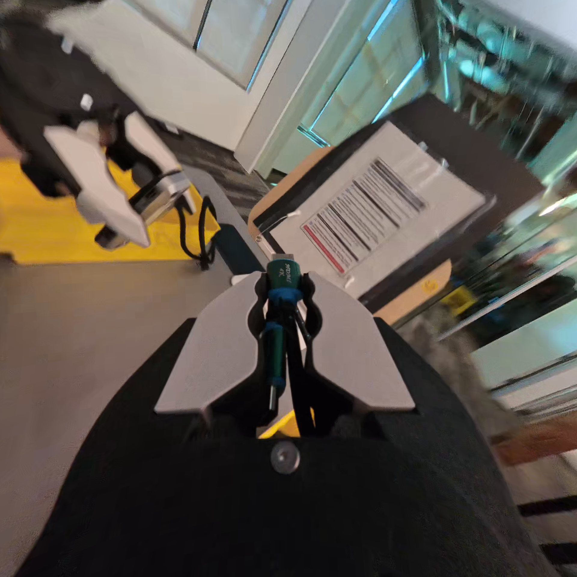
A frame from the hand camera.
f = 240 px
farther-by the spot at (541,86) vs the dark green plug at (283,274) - 2735 mm.
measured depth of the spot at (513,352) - 3535 mm.
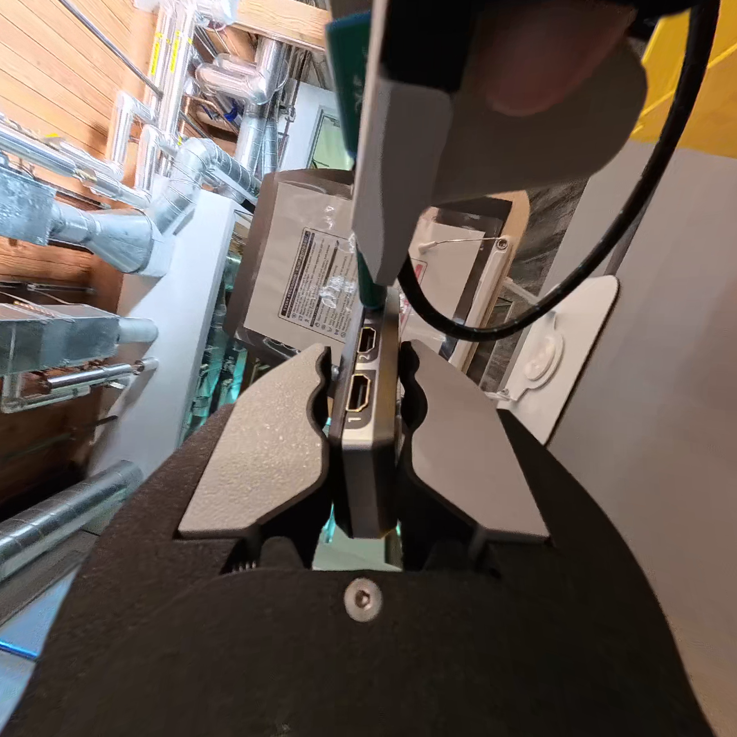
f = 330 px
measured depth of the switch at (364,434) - 85 mm.
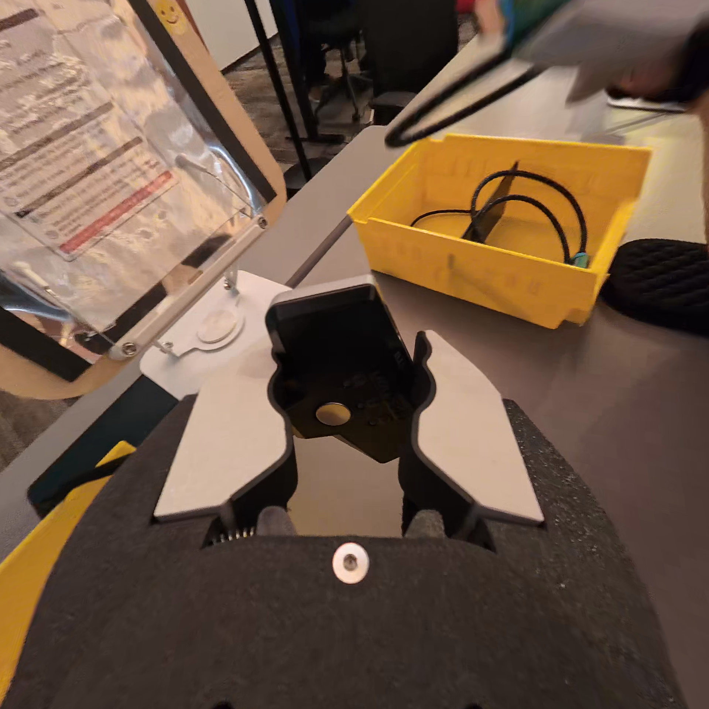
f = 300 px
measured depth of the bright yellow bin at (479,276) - 344 mm.
